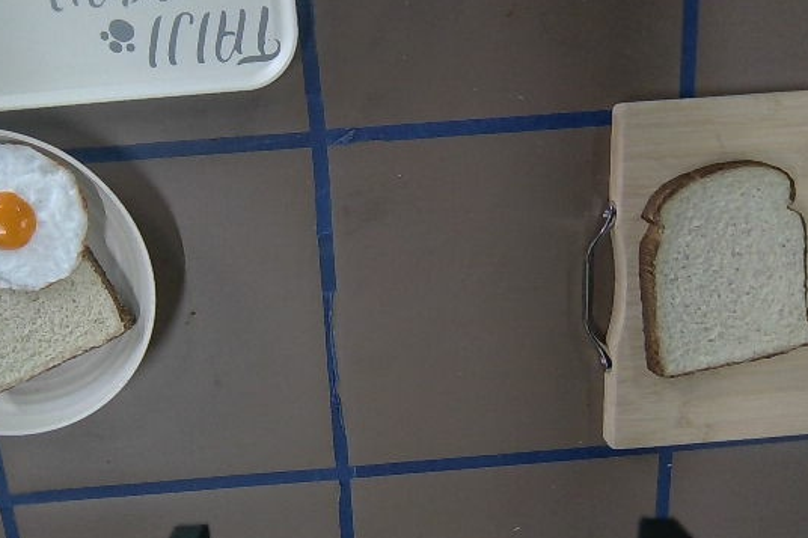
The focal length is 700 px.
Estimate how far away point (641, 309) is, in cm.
47.0
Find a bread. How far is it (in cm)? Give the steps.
Pixel: (724, 241)
Opposite edges: (715, 164), (731, 364)
Size in the image = sqrt((731 - 715)**2 + (364 - 164)**2) = 201 px
Physical size ~ 13.5 cm
Depth = focal length * physical size / size in the image = 700 * 13.5 / 201 = 47.0 cm
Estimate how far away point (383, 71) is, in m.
0.437
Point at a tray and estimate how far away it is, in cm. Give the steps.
Pixel: (792, 392)
Opposite edges: (725, 97), (725, 439)
Size in the image = 439 - 97 = 342 px
Physical size ~ 23.8 cm
Depth = focal length * physical size / size in the image = 700 * 23.8 / 342 = 48.7 cm
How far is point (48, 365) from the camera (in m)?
0.461
